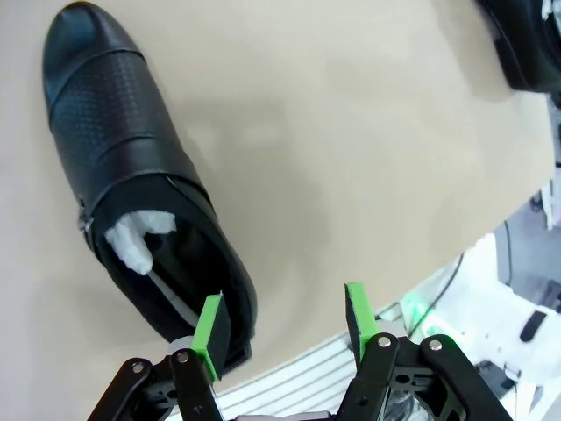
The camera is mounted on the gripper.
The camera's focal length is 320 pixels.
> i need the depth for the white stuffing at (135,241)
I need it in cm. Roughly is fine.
approximately 17 cm
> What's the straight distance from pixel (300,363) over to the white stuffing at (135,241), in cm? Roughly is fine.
approximately 38 cm
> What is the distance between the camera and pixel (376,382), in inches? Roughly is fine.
approximately 3 in
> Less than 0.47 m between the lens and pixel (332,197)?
yes
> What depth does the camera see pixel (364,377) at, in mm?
approximately 89 mm
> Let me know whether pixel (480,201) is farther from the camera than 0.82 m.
no
